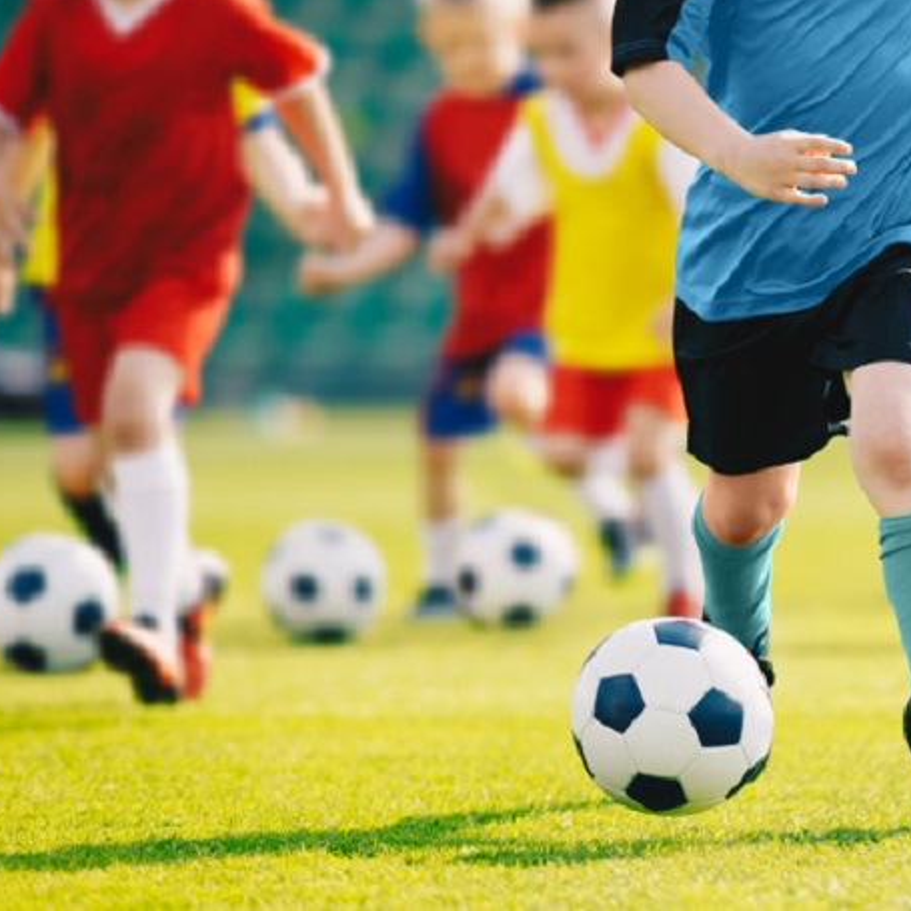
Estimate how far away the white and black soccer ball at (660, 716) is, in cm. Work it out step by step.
Edge pixels: (569, 716), (774, 716)
Actual size ≈ 29.6 cm
Size in pixels = 774 − 569 = 205 px
Focal length ≈ 4750 px
Depth = focal length × actual size ÷ size in pixels = 4750 × 29.6 ÷ 205 = 685.9 cm
